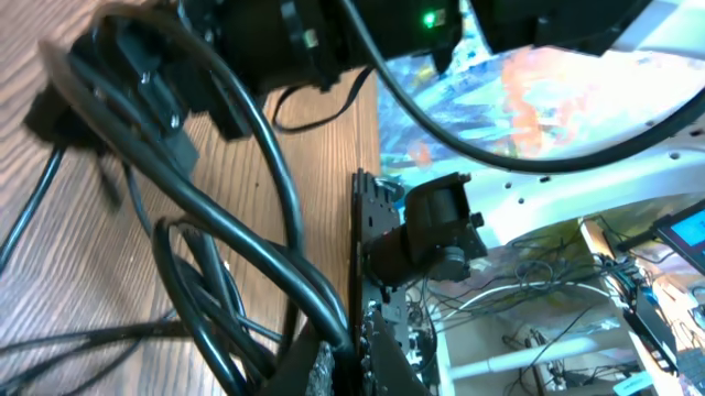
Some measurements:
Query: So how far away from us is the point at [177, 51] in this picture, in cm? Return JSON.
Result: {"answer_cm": 15.1}
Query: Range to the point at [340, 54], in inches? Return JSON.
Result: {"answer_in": 6.8}
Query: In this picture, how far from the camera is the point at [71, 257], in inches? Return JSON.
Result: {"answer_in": 10.4}
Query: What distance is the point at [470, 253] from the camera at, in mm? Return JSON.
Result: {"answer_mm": 331}
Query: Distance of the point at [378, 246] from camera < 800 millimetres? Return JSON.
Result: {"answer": true}
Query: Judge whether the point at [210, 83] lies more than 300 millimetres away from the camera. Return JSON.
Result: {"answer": false}
